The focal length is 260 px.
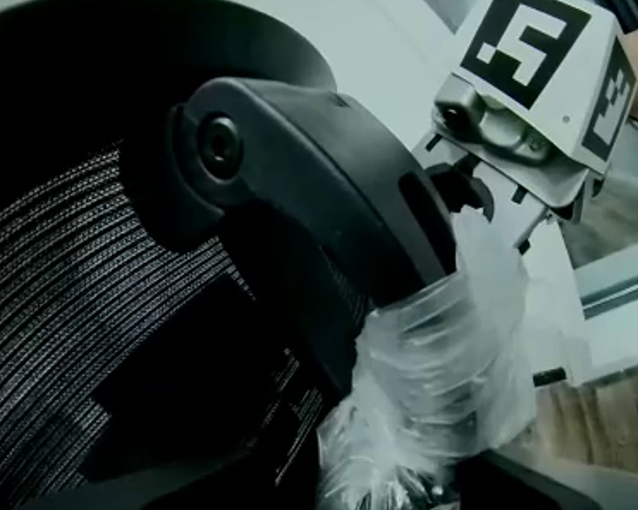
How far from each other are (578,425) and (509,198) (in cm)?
116.8

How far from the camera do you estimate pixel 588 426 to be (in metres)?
0.502

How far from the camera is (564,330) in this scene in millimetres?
670

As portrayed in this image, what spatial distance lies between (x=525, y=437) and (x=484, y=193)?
3.840 feet

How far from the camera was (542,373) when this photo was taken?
2.510 ft

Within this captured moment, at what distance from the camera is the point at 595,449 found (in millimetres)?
423

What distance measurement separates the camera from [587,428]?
1.649 ft

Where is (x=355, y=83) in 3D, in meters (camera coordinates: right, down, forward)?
(0.086, -0.506, 0.720)

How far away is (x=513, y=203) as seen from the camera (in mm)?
122

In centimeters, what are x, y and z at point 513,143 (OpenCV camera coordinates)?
(9.6, -6.4, 11.1)

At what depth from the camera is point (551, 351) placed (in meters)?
0.727

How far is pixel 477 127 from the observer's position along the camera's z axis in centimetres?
12.7

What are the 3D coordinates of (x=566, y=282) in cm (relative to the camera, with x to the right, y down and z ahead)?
(81.3, 4.7, 62.6)

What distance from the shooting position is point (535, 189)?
109 mm
